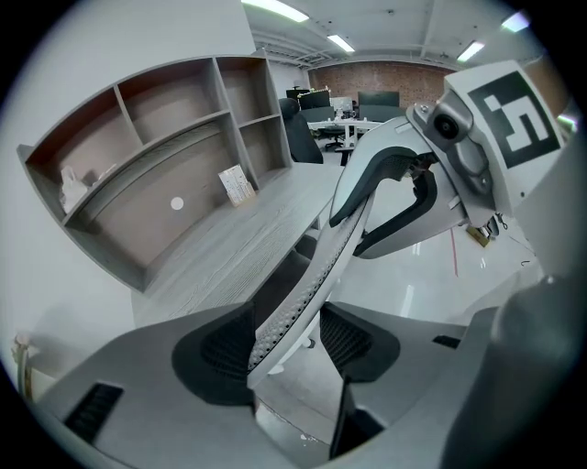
Operator: Depth of the surface at [205, 170] from the viewer? Reply in plain English.
Robot: The surface at [205, 170] is at a depth of 48.8 centimeters.
Operator: What's the distance to the surface at [370, 279] from the camera position? Reply in plain English.
Robot: The range from the camera to the surface at [370, 279] is 92.1 centimeters.
Operator: Less than 20 centimeters between the lens and the surface at [194, 269]?
Robot: No.
Operator: How much distance separates the camera from the surface at [217, 237]? Reply in plain English.
Robot: The depth of the surface at [217, 237] is 42.6 centimeters.
Operator: How far would I have to move to get from the surface at [205, 170] to the surface at [327, 189] in a straight line? Reply in plain English.
Robot: Straight-line distance, the surface at [205, 170] to the surface at [327, 189]: 50.0 centimeters.
Operator: depth from camera for the surface at [327, 189]
Reply in plain English.
Robot: The z-distance from the camera to the surface at [327, 189] is 50.1 centimeters.
Operator: If you stretched a string from the surface at [370, 279] straight to the surface at [217, 237], how long would it be? Reply in plain English.
Robot: The Euclidean distance from the surface at [370, 279] to the surface at [217, 237] measures 101.6 centimeters.
